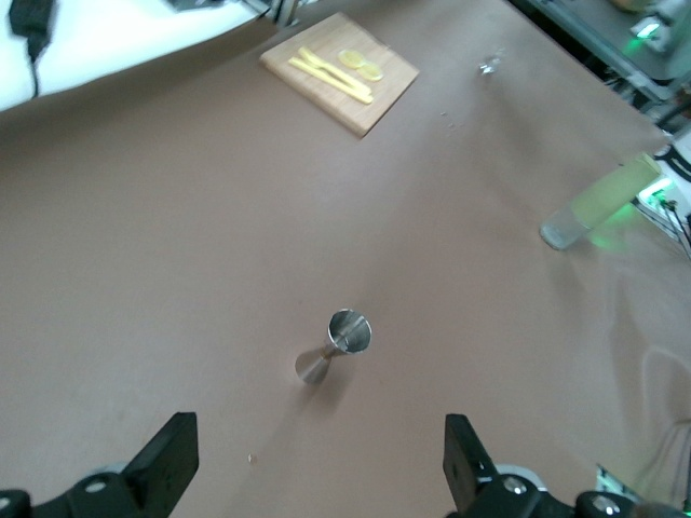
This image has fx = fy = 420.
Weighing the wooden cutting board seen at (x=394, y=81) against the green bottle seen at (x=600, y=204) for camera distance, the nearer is the green bottle.
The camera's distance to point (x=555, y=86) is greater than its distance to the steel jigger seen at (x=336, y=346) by 100 cm.
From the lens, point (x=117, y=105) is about 59 cm away.
